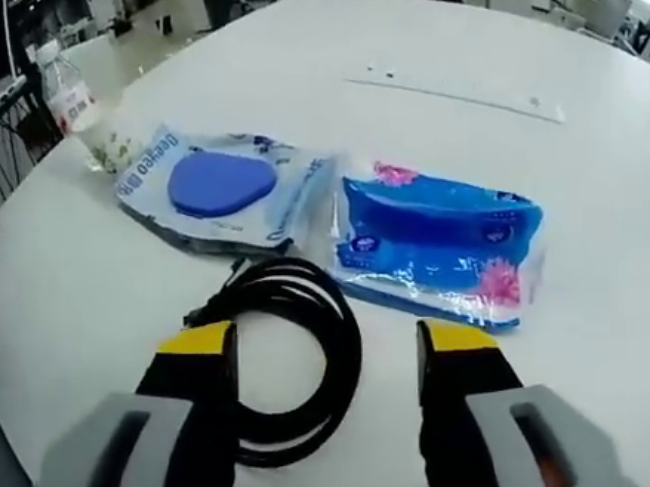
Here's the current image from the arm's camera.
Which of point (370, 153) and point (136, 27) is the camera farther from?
point (136, 27)
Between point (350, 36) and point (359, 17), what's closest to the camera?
point (350, 36)
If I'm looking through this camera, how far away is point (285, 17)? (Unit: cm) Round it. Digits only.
62
